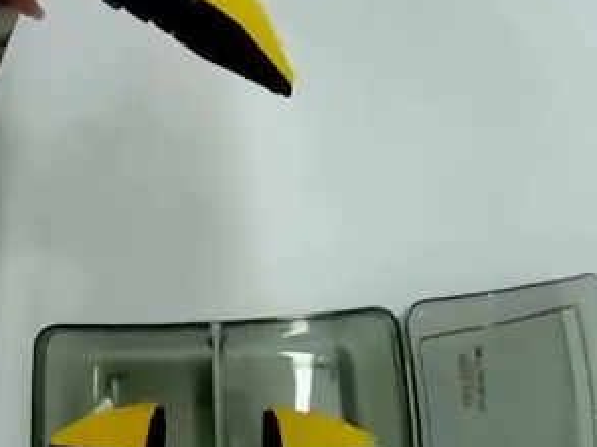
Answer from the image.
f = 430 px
Measured from the camera, pixel (x=138, y=215) is 18.5 centimeters away.
From where the picture was taken, pixel (x=434, y=393) is about 13.9 centimeters away.
Pixel (x=403, y=17) sits 27.7 centimeters from the camera.
The picture puts pixel (x=395, y=83) at a depth of 24.3 centimeters.
The z-distance from the camera to pixel (x=464, y=181) is 21.8 centimeters.
Seen from the camera, pixel (x=132, y=174) lies at a depth of 19.4 centimeters.
